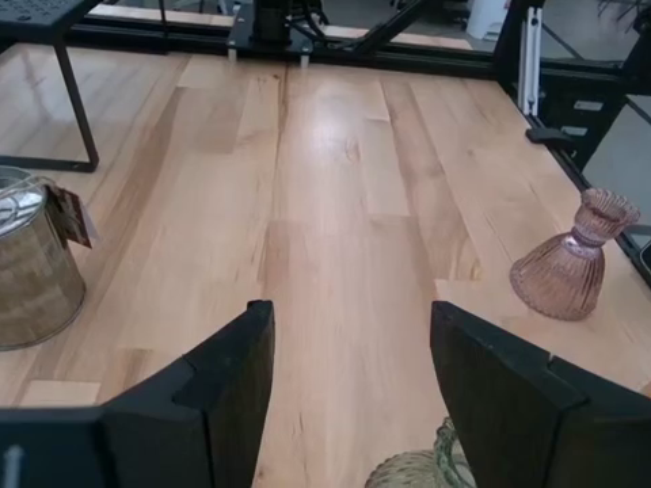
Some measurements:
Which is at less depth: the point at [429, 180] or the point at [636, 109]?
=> The point at [429, 180]
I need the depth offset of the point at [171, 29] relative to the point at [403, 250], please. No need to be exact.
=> About 28 cm
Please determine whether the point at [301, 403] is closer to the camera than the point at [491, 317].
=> Yes
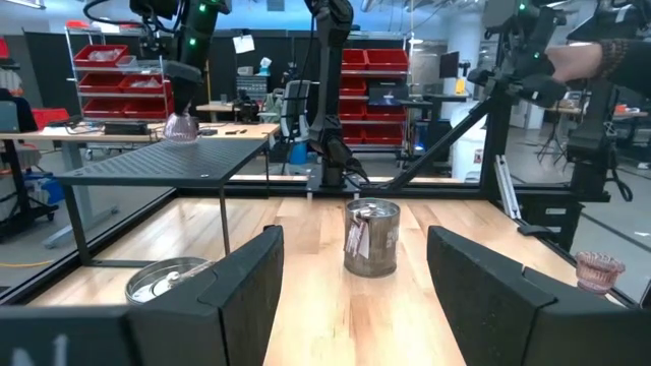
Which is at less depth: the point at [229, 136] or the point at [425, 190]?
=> The point at [425, 190]
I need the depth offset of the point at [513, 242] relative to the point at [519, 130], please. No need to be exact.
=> About -420 cm
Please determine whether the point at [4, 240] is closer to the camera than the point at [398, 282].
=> No
